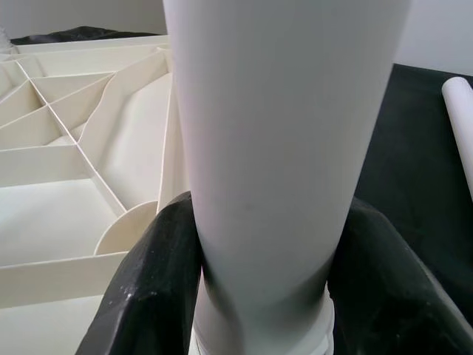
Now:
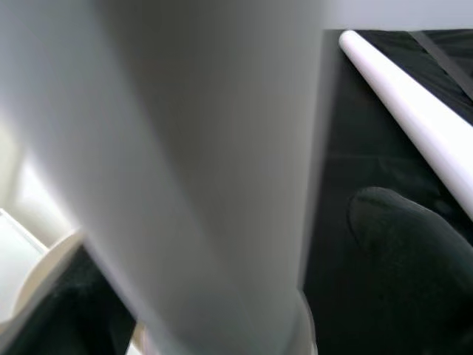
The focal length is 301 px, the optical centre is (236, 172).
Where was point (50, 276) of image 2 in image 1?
on the gripper
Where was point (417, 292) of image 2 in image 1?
on the gripper
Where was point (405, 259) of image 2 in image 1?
on the gripper
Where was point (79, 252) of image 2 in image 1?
on the gripper
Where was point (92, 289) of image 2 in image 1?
on the gripper
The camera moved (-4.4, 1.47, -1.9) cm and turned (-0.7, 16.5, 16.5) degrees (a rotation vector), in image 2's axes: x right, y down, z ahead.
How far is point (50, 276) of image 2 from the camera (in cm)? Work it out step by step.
Same point in image 1: it moves with the camera, so can't triangulate
Depth by eye ≈ 6.4 cm
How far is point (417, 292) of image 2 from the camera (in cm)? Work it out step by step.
Same point in image 1: it moves with the camera, so can't triangulate
Depth by eye ≈ 6.6 cm
